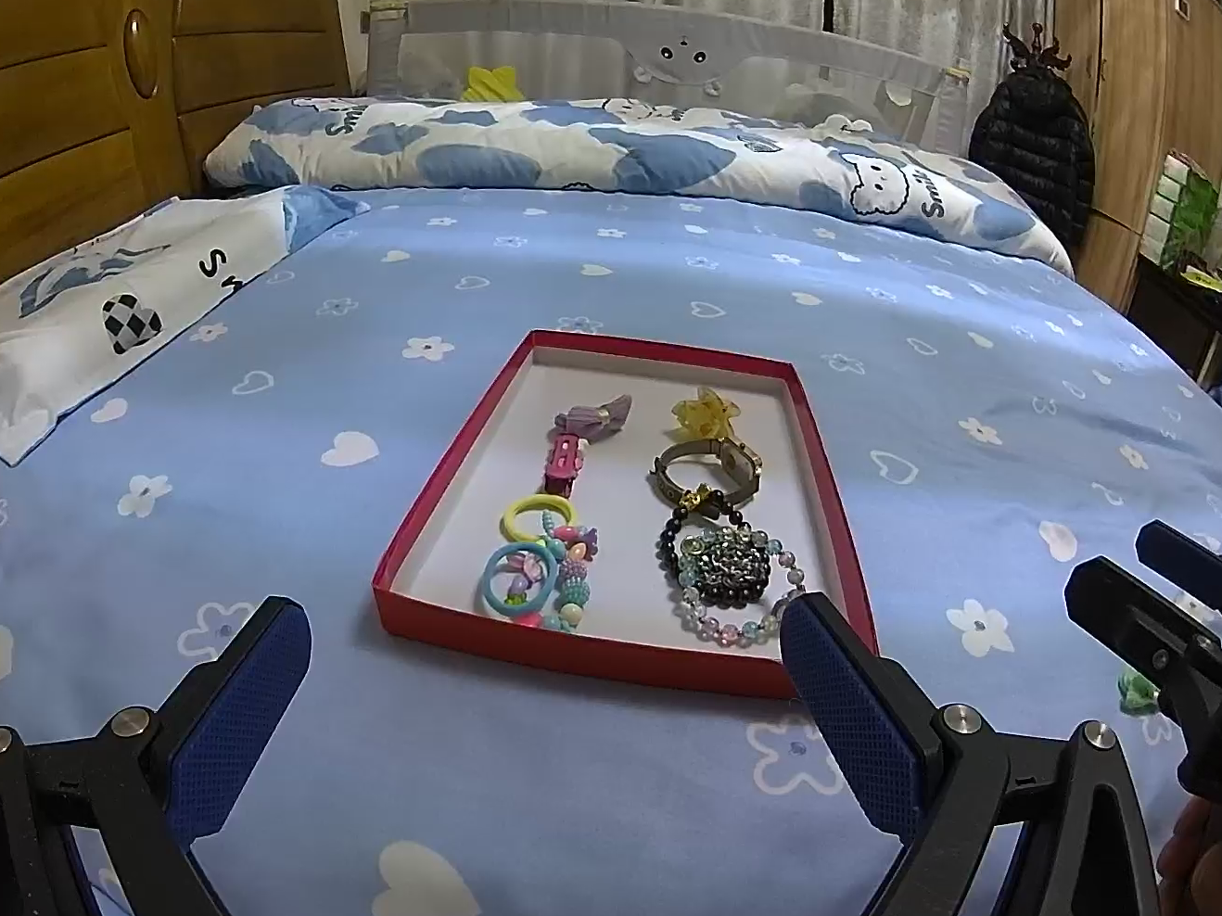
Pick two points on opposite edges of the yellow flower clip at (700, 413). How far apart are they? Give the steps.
True span ≈ 4.4 cm
Opposite edges: (672, 414), (739, 412)
Span in pixels = √((739 - 672)² + (414 - 412)²) = 67 px
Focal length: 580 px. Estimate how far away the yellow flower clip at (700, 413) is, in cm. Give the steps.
Distance from the camera = focal length × true span / span in pixels = 580 × 4.4 / 67 = 38.1 cm
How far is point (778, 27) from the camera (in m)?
1.23
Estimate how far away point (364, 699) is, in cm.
20.4
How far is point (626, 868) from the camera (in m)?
0.15
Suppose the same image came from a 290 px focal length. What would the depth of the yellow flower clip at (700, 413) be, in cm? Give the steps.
Distance from the camera = focal length × true span / span in pixels = 290 × 4.4 / 67 = 19.0 cm
